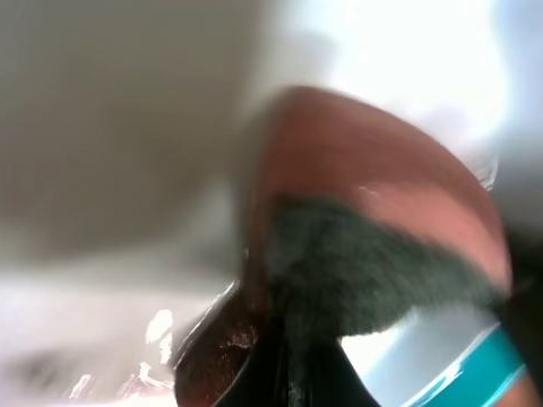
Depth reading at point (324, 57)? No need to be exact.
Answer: 75 mm from the camera.
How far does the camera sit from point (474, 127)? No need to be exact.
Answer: Looks like 93 mm.
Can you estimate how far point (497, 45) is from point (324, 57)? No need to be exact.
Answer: Roughly 42 mm in a straight line.
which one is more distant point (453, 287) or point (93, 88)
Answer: Point (453, 287) is more distant.
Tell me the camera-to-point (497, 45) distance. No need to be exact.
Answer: Maybe 81 mm.
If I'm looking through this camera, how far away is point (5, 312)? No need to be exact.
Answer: Maybe 87 mm.
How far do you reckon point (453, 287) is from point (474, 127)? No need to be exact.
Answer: Roughly 43 mm.
